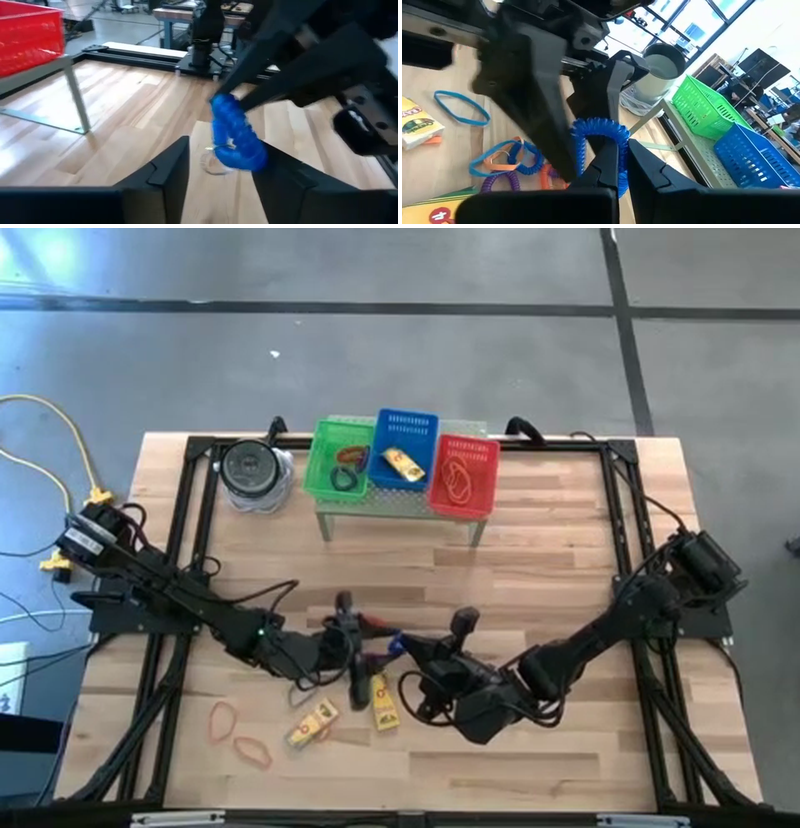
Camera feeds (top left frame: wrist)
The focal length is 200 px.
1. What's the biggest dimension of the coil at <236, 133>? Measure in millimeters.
approximately 34 mm
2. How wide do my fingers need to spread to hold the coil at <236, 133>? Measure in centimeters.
approximately 2 cm
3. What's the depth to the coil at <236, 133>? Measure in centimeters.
approximately 8 cm
